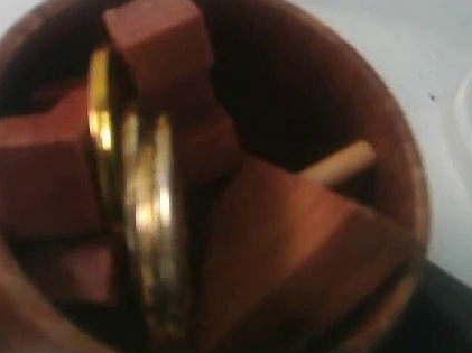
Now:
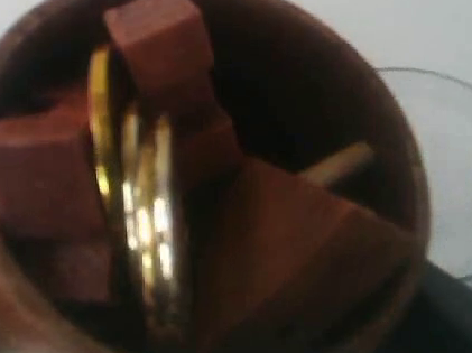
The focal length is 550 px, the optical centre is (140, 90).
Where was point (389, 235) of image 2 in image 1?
on the gripper
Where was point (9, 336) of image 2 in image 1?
on the gripper
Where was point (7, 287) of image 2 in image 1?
on the gripper
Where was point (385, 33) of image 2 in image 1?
out of view
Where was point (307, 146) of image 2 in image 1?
moved
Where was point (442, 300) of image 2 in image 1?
on the gripper
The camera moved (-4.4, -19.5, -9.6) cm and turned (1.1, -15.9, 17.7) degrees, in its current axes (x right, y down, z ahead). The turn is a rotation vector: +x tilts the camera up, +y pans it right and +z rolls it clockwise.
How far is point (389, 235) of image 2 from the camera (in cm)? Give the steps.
In image 1: it moves with the camera, so can't triangulate
Estimated depth ≈ 7.3 cm
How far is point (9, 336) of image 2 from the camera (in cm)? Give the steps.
In image 1: it moves with the camera, so can't triangulate
Estimated depth ≈ 6.8 cm
